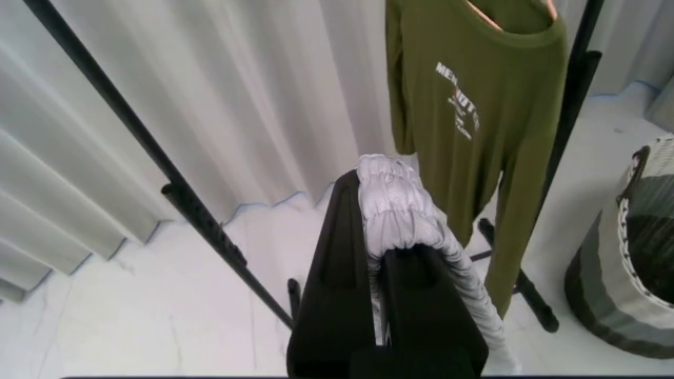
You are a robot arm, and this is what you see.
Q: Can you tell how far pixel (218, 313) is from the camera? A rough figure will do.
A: 1.2 metres
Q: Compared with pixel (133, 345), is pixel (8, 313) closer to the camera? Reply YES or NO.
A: NO
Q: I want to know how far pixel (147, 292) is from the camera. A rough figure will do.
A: 1.4 metres
